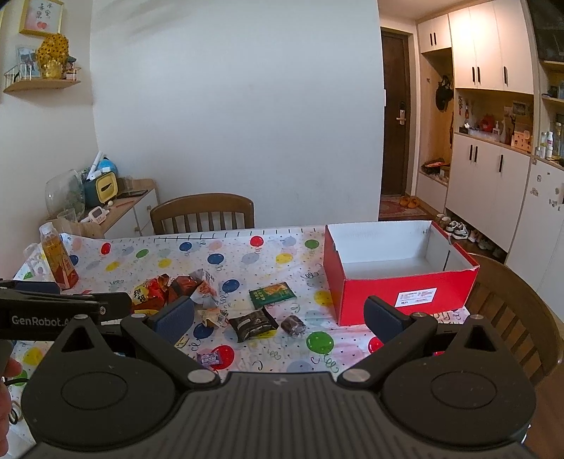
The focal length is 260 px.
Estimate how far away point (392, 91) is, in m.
2.533
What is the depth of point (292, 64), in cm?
112.1
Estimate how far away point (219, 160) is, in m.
1.321
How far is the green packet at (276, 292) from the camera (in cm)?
53.3
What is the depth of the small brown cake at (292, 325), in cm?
44.1
